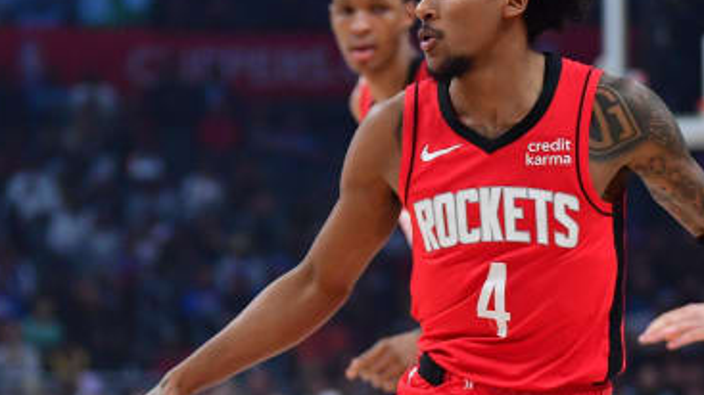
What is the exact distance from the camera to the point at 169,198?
18224 millimetres

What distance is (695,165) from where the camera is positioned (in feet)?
12.4

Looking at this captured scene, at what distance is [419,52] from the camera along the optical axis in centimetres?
600

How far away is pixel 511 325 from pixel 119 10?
1631 centimetres

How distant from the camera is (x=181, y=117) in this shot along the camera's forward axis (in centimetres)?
1881

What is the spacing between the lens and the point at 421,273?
3915mm

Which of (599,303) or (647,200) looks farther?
(647,200)

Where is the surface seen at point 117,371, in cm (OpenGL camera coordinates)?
(-226, -168, -1574)

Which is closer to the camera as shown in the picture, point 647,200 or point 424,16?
point 424,16

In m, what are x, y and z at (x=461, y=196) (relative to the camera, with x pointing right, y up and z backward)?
(0.26, 0.00, -3.76)

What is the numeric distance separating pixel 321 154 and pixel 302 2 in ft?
5.94

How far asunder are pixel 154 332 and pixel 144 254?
49.8 inches

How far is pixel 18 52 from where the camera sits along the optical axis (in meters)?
19.2

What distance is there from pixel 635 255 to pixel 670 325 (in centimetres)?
1205

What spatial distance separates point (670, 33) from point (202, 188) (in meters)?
8.25

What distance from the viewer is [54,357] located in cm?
1556

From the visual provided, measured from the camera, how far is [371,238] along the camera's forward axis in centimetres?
404

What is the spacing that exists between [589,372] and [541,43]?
1276 centimetres

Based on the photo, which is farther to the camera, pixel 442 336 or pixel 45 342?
pixel 45 342

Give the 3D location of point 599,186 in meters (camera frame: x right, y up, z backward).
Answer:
(0.58, 0.03, -3.73)

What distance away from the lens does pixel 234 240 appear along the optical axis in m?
17.0
